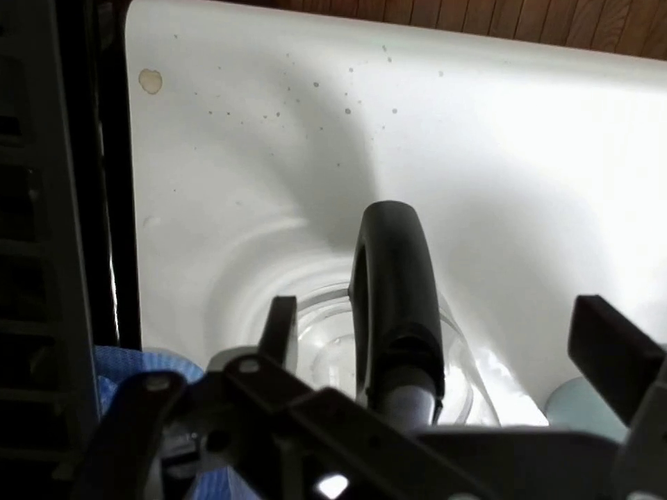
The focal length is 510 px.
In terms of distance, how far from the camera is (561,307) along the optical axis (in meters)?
0.323

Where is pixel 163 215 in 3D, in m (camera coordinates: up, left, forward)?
(0.020, 0.100, 0.300)

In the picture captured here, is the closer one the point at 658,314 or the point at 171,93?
the point at 171,93

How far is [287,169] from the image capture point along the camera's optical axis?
0.288 m

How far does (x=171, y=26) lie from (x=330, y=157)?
0.105 m

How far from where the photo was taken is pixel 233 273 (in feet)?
1.033

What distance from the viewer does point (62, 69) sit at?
263 mm

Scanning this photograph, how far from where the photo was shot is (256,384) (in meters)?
0.108

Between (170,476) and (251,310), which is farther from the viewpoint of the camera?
(251,310)

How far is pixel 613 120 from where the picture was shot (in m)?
0.275

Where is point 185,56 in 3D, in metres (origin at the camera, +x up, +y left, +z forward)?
(0.100, 0.077, 0.266)

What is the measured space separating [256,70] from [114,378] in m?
0.220

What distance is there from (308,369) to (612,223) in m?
0.210

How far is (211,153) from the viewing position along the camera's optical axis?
0.285 meters

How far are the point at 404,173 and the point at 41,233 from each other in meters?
0.199

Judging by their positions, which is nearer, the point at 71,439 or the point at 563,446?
the point at 563,446

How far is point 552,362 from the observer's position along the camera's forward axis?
342 millimetres
